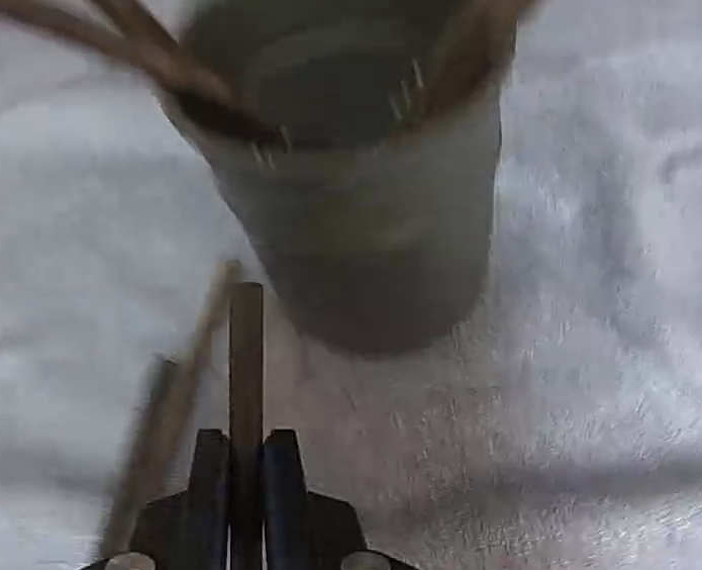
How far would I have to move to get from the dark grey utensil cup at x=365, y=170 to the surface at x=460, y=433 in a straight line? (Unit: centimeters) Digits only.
9.9
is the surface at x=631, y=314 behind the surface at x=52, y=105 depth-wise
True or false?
false
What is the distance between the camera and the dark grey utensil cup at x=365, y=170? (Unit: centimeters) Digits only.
12.0
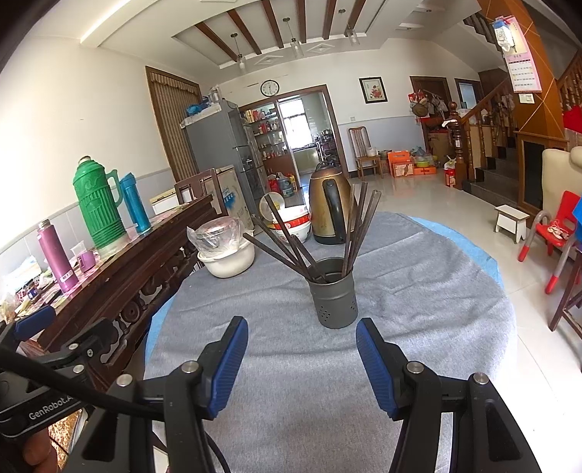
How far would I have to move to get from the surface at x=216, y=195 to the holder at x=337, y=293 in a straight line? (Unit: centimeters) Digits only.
157.8
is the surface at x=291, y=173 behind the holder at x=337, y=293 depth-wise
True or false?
true
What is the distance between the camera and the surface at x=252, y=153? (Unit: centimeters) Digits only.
359.9
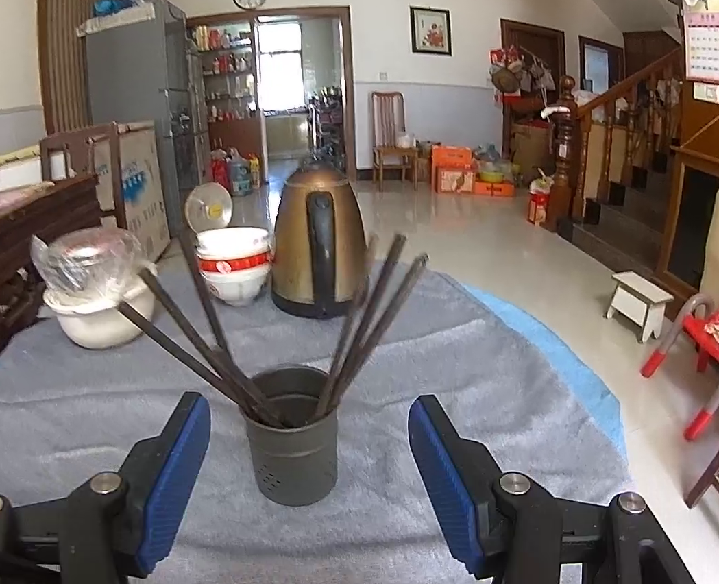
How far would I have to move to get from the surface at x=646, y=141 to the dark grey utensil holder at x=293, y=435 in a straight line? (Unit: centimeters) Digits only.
365.8
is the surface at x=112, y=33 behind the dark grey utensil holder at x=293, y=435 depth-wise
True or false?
true
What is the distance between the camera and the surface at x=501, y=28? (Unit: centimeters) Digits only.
407.3
